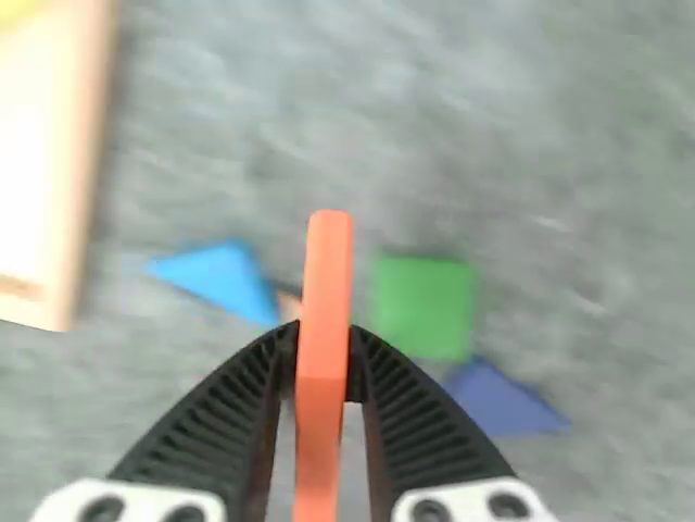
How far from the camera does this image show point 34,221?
168mm

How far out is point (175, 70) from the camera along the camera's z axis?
6.30 inches

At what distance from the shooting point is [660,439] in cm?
20.3

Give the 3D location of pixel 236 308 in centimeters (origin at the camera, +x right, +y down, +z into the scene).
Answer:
(-4.3, 1.6, 17.2)

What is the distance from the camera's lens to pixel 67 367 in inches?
7.23

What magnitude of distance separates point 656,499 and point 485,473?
0.180 meters

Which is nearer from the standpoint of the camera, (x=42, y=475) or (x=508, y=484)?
(x=508, y=484)

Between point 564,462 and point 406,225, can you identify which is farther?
point 564,462

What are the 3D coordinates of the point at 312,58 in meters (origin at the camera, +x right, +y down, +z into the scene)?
(-0.015, -0.067, 0.161)

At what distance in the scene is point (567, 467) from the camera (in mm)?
204

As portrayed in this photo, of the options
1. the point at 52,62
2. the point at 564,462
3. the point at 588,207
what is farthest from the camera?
the point at 564,462

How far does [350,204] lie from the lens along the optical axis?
173 millimetres

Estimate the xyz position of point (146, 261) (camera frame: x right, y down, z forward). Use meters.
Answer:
(-0.076, 0.000, 0.175)

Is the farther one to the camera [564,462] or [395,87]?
[564,462]

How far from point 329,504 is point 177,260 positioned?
0.092 meters

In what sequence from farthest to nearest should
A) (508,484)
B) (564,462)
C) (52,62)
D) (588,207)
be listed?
(564,462) → (588,207) → (52,62) → (508,484)

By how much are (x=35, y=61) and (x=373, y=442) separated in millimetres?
156

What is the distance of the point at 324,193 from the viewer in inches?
6.77

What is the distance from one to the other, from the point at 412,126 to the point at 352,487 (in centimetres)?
14.4

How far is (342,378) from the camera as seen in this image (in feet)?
0.356

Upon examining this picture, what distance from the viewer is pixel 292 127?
166mm

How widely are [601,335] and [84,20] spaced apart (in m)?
0.209

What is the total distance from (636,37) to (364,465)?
186 millimetres
